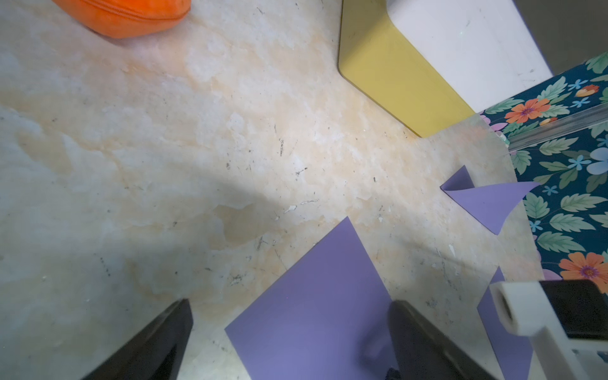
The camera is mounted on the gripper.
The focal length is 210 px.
From the middle of the image, which direction, right or left, should a sideways sweep go so that it reaches the border having never met the orange plush toy?

Right

If you push the orange plush toy toward the centre of the photo, on which side of it are you, right or left?

Left

